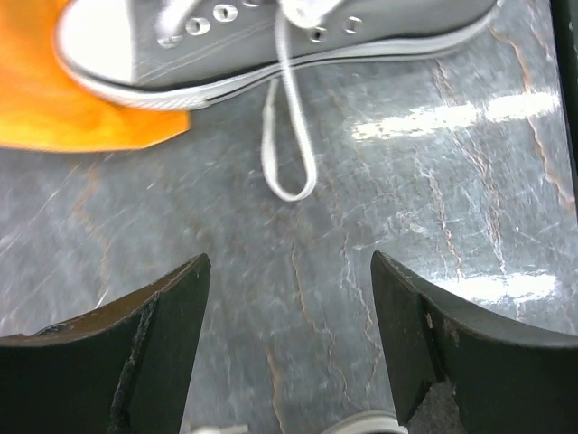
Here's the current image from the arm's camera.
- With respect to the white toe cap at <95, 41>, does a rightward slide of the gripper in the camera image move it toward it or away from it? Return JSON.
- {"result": "away from it"}
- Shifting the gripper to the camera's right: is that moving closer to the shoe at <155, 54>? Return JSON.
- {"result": "no"}
